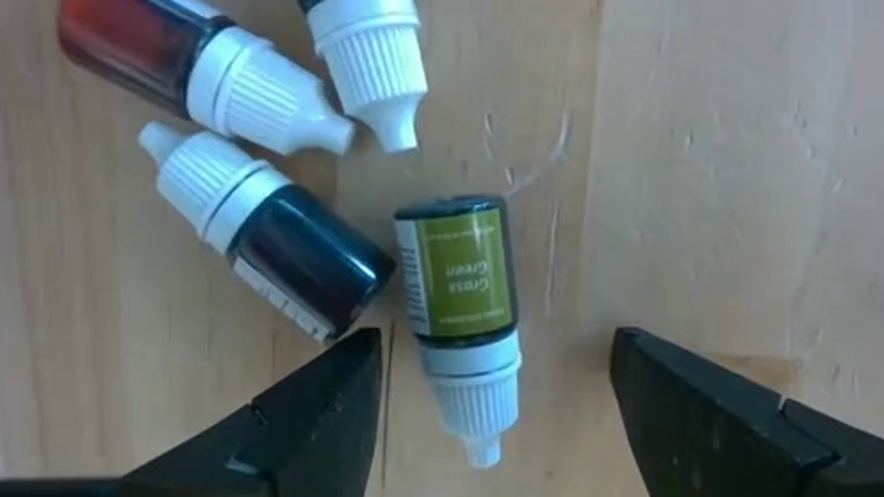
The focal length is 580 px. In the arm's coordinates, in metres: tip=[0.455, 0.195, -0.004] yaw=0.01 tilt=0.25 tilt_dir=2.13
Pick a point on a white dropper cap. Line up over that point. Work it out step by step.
White dropper cap: at (473, 373)
Going straight down, the gripper lands at: (514, 359)
Offset right in the picture ≈ -0.006 m
Offset up in the picture ≈ 0.001 m
Picture right, in the arm's axes = (cos(yaw), sin(yaw)) = (cos(0.01), sin(0.01)) = (1.000, 0.010)
Picture up, in the arm's axes = (-sin(yaw), cos(yaw)) = (-0.010, 1.000)
Move = offset right × picture right + offset up × picture up = -0.006 × (1.000, 0.010) + 0.001 × (-0.010, 1.000) = (-0.006, 0.001) m
Goal = tip + move = (0.455, 0.195) + (-0.006, 0.001) = (0.449, 0.196) m
Length of the move = √((-0.006)² + 0.001²) = 0.006 m
Already lined up (within 0.02 m)? 0.006 < 0.02, so yes
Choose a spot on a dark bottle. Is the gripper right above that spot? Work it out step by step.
Dark bottle: at (311, 264)
Going straight down, the gripper lands at: (514, 359)
Offset right in the picture ≈ -0.033 m
Offset up in the picture ≈ 0.019 m
Picture right, in the arm's axes = (cos(yaw), sin(yaw)) = (cos(0.01), sin(0.01)) = (1.000, 0.010)
Picture up, in the arm's axes = (-sin(yaw), cos(yaw)) = (-0.010, 1.000)
Move = offset right × picture right + offset up × picture up = -0.033 × (1.000, 0.010) + 0.019 × (-0.010, 1.000) = (-0.033, 0.019) m
Goal = tip + move = (0.455, 0.195) + (-0.033, 0.019) = (0.422, 0.214) m
Length of the move = √((-0.033)² + 0.019²) = 0.038 m
Lined up (within 0.02 m)? 0.038 ≥ 0.02, so no
